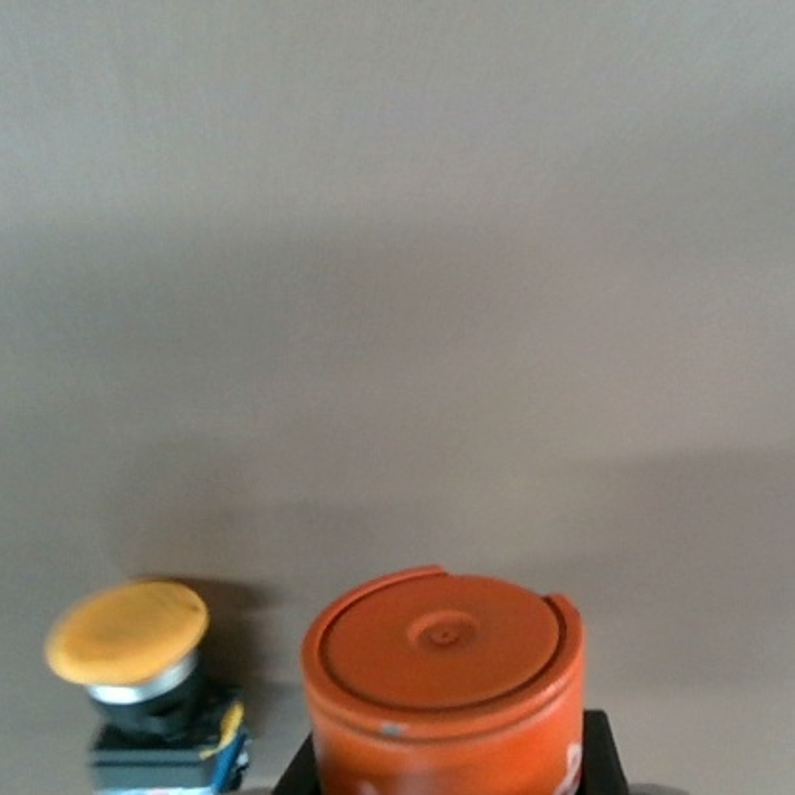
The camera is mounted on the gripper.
> Could a parallel gripper set to 80 millimetres close around the yellow-capped button? (Y/N)
Y
> How far into the scene is the orange cylinder, counting from the camera?
112 millimetres
